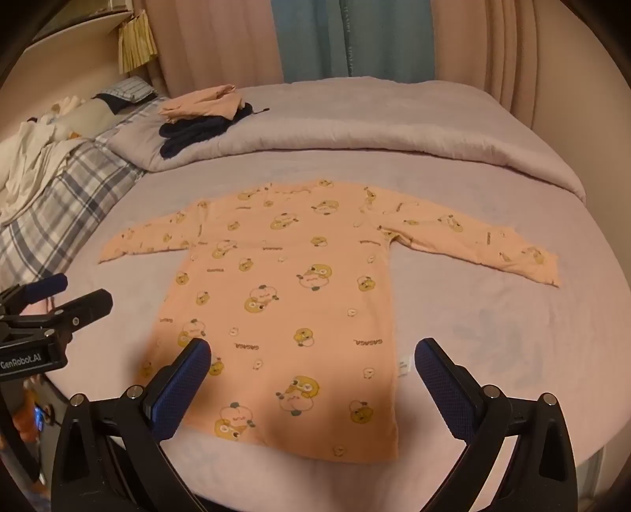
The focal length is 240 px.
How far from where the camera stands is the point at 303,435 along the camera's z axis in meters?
0.178

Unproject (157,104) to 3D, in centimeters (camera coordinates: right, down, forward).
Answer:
(-55.9, -59.0, 56.1)

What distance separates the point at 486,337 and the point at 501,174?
14.00 inches

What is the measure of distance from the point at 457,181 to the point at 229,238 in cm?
37.9

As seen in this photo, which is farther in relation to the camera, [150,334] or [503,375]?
[150,334]

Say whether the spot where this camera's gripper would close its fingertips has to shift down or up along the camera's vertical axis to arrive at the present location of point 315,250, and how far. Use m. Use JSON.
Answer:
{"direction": "up", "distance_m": 0.061}

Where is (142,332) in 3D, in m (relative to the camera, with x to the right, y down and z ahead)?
(-0.221, 0.078, 0.245)

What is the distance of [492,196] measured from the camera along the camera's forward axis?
0.315 metres

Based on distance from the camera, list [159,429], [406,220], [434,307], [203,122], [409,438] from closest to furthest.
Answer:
1. [159,429]
2. [409,438]
3. [434,307]
4. [406,220]
5. [203,122]

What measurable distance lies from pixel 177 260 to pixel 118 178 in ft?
1.449

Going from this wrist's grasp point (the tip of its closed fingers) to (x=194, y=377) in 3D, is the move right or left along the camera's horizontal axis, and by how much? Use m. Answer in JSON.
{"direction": "left", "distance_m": 0.056}

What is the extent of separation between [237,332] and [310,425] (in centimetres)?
11.9

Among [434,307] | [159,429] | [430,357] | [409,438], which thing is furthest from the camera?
[434,307]

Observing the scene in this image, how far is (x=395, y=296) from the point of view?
24.7cm

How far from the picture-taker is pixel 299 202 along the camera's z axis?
0.341 metres

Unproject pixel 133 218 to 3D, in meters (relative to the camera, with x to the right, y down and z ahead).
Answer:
(-0.387, -0.113, 0.400)

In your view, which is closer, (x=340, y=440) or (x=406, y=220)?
(x=340, y=440)

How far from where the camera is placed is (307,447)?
17.2 centimetres

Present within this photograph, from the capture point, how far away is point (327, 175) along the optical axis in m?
0.380

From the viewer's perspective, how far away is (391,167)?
380 mm

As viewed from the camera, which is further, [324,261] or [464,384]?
[324,261]

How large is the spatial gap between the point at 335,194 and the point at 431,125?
10.55 inches

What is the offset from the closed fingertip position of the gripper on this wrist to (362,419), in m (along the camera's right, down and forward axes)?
(0.041, 0.094, 0.053)

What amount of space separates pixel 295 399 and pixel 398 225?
236mm

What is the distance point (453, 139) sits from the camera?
357 mm

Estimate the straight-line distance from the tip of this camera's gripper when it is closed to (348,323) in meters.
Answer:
0.110

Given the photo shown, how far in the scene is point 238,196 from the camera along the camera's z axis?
1.221 ft
